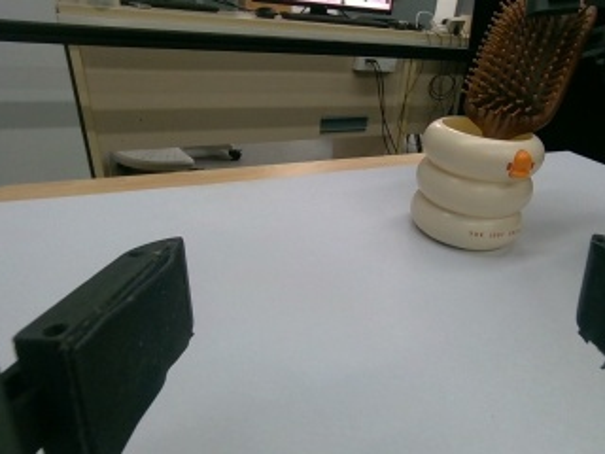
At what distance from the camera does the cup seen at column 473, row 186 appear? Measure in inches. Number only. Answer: 12.6
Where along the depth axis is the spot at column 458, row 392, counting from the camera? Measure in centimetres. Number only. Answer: 21.5
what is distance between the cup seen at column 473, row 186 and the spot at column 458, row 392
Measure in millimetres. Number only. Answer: 171
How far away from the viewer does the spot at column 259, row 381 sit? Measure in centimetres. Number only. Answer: 22.1
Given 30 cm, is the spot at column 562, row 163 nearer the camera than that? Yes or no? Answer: No
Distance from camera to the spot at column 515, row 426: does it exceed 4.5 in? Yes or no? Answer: Yes
